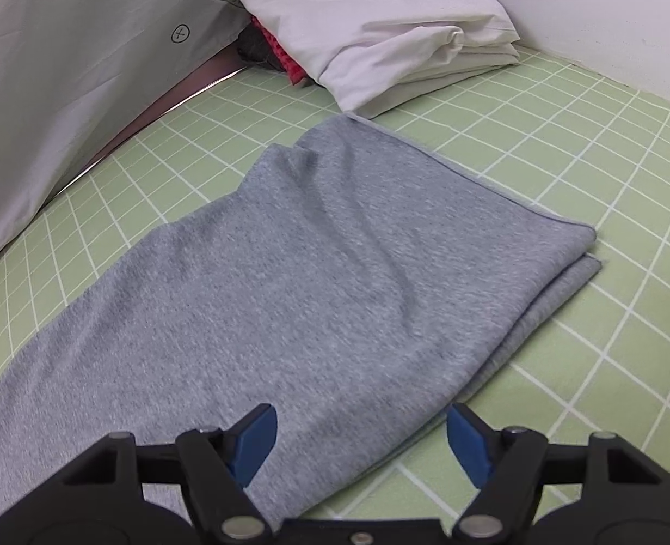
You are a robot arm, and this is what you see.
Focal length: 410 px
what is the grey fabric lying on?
it's lying on a green surface with a white grid pattern.
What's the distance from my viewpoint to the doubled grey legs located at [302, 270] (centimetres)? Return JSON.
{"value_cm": 25.4}
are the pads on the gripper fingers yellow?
no, they're blue.
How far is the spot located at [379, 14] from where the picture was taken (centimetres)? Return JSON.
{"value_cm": 34.6}
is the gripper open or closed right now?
the gripper is open, with a wide gap between its fingers.
